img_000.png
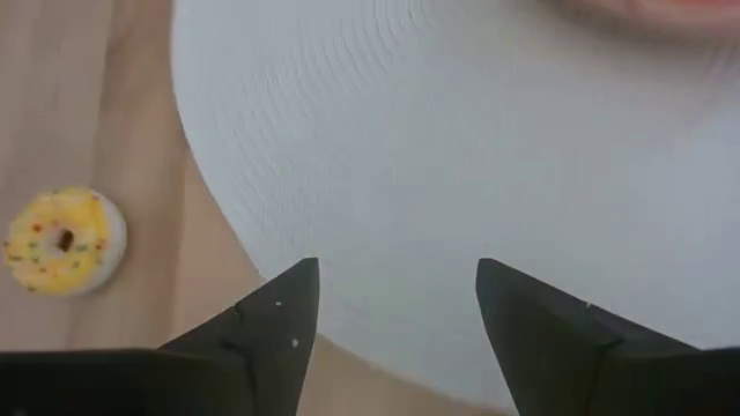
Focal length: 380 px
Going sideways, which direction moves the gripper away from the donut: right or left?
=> Right.
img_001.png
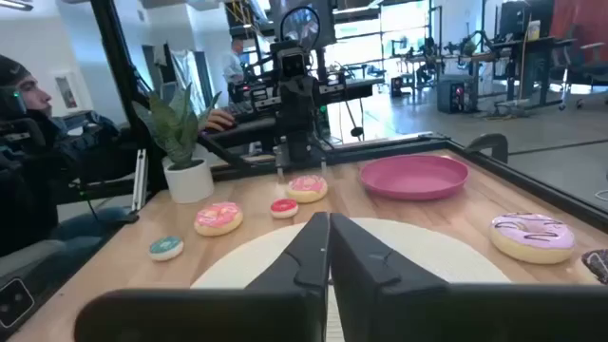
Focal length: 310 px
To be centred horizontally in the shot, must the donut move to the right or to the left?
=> Left.
